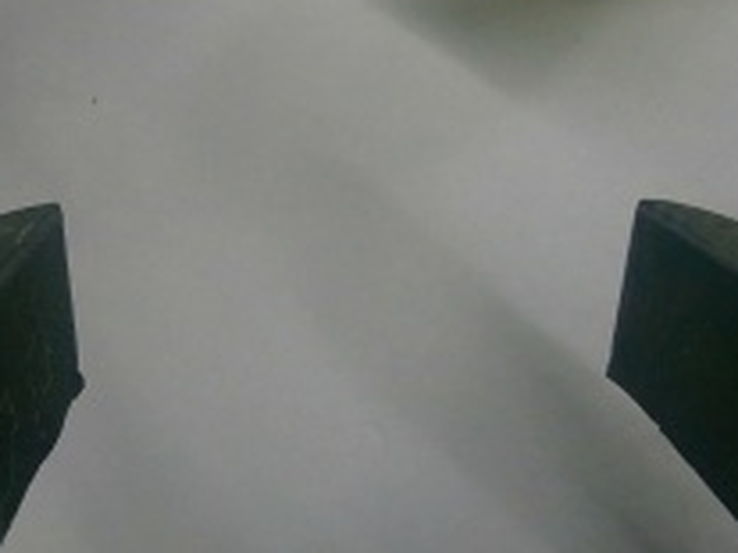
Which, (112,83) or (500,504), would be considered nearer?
(500,504)

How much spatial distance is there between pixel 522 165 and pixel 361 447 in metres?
0.062

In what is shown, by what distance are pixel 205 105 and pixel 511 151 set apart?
0.233 feet

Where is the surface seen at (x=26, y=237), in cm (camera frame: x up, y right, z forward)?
(0.5, -4.1, 9.0)

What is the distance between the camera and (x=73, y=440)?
0.499 feet

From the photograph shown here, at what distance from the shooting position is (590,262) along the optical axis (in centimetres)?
14.3

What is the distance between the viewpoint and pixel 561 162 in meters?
0.152

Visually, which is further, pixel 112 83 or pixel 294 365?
pixel 112 83

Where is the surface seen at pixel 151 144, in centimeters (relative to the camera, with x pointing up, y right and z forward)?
(3.1, -5.1, 17.6)

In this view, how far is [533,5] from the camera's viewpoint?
0.547 ft

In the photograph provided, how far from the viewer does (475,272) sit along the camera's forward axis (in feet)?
0.481

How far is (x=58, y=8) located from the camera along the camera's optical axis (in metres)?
0.201

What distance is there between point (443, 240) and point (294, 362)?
1.45 inches

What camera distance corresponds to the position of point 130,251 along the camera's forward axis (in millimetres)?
166

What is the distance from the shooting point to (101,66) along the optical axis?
19.0 centimetres

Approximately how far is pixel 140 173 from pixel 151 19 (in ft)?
0.149

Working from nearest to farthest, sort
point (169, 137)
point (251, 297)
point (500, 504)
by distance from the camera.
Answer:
point (500, 504) → point (251, 297) → point (169, 137)

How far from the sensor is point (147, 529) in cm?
14.2

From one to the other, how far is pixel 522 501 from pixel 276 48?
4.42 inches

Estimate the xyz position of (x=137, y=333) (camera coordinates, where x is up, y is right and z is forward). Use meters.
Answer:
(-0.012, -0.049, 0.158)

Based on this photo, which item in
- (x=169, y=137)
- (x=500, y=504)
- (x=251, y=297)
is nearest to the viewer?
(x=500, y=504)

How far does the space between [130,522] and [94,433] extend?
0.066ft

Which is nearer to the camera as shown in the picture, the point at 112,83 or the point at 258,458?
the point at 258,458
